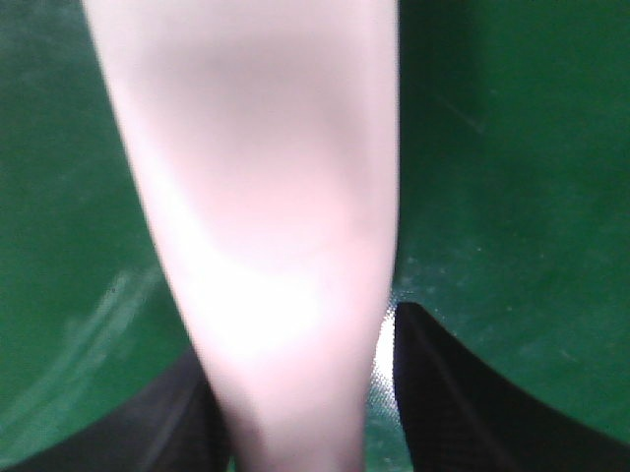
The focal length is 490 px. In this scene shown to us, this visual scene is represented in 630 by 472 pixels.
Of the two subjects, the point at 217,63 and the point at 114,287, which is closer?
the point at 217,63

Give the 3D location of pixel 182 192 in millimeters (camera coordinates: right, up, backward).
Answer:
(-22, 5, -79)

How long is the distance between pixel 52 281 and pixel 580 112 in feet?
0.506

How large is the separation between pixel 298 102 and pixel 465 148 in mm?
67

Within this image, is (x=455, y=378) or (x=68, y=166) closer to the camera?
(x=455, y=378)

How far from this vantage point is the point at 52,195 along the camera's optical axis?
5.33 inches

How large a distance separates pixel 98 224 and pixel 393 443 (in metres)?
0.120

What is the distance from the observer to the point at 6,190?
13.5 centimetres

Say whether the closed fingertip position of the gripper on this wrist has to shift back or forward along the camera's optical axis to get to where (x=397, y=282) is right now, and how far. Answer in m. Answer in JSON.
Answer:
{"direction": "forward", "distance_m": 0.025}

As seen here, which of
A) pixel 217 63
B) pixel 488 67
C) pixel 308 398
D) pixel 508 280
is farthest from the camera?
pixel 508 280

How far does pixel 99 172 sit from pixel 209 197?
6.9 cm

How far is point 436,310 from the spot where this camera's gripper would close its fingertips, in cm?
4.7

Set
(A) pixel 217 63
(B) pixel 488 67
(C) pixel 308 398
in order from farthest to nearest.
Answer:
(B) pixel 488 67
(C) pixel 308 398
(A) pixel 217 63

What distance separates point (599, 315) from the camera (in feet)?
0.491

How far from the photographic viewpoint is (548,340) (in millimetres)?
154

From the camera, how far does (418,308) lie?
11.9 centimetres

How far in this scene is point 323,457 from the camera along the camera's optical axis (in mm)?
97

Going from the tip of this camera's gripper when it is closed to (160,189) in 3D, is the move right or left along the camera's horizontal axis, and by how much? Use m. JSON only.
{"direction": "left", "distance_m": 0.026}

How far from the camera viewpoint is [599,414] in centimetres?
16.7

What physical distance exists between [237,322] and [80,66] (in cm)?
7.9

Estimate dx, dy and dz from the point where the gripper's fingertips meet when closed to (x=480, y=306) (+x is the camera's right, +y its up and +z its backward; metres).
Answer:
(0.050, 0.004, -0.029)

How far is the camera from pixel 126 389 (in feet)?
0.545

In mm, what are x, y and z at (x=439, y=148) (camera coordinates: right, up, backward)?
(32, 19, -127)

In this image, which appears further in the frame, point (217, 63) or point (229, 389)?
point (229, 389)

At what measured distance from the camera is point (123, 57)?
75 mm

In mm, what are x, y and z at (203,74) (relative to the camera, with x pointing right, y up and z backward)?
(-17, 22, -73)

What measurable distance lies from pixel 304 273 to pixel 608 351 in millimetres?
123
